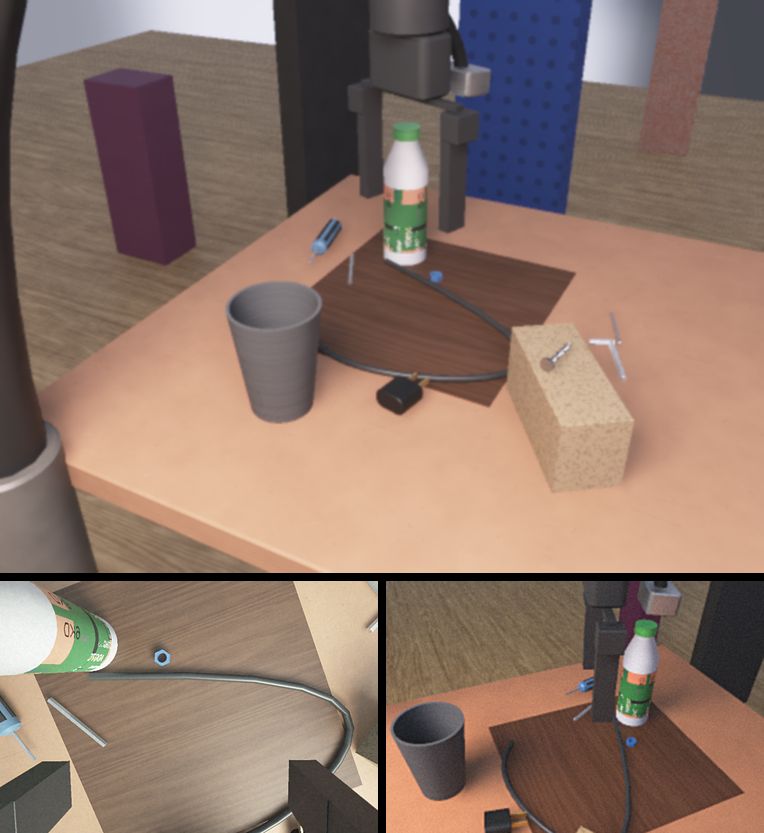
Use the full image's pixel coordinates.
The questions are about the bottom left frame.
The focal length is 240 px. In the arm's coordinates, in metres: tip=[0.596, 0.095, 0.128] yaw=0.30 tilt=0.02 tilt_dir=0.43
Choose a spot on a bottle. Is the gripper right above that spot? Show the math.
Bottle: pixel (49, 631)
Where the gripper would land: (187, 724)
Offset right in the image ≈ -0.064 m
Offset up in the image ≈ 0.073 m
Image right, in the arm's axes = (cos(yaw), sin(yaw)) = (cos(0.30), sin(0.30)) = (0.955, 0.296)
Image up, in the arm's axes = (-sin(yaw), cos(yaw)) = (-0.296, 0.955)
Move = offset right × image right + offset up × image up = -0.064 × (0.955, 0.296) + 0.073 × (-0.296, 0.955) = (-0.083, 0.051) m
Target = tip + move = (0.596, 0.095) + (-0.083, 0.051) = (0.513, 0.146) m
Length of the move = √((-0.083)² + 0.051²) = 0.097 m
Lined up (within 0.02 m)? 0.097 ≥ 0.02, so no
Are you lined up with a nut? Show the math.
Nut: pixel (157, 655)
Where the gripper would land: (187, 724)
Offset right in the image ≈ -0.026 m
Offset up in the image ≈ 0.066 m
Image right, in the arm's axes = (cos(yaw), sin(yaw)) = (cos(0.30), sin(0.30)) = (0.955, 0.296)
Image up, in the arm's axes = (-sin(yaw), cos(yaw)) = (-0.296, 0.955)
Move = offset right × image right + offset up × image up = -0.026 × (0.955, 0.296) + 0.066 × (-0.296, 0.955) = (-0.044, 0.055) m
Target = tip + move = (0.596, 0.095) + (-0.044, 0.055) = (0.552, 0.150) m
Length of the move = √((-0.044)² + 0.055²) = 0.070 m
Lined up (within 0.02 m)? 0.070 ≥ 0.02, so no
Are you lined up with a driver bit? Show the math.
Driver bit: pixel (77, 721)
Where the gripper would land: (187, 724)
Offset right in the image ≈ -0.102 m
Offset up in the image ≈ 0.005 m
Image right, in the arm's axes = (cos(yaw), sin(yaw)) = (cos(0.30), sin(0.30)) = (0.955, 0.296)
Image up, in the arm's axes = (-sin(yaw), cos(yaw)) = (-0.296, 0.955)
Move = offset right × image right + offset up × image up = -0.102 × (0.955, 0.296) + 0.005 × (-0.296, 0.955) = (-0.099, -0.025) m
Target = tip + move = (0.596, 0.095) + (-0.099, -0.025) = (0.497, 0.070) m
Length of the move = √((-0.099)² + (-0.025)²) = 0.102 m
Lined up (within 0.02 m)? 0.102 ≥ 0.02, so no
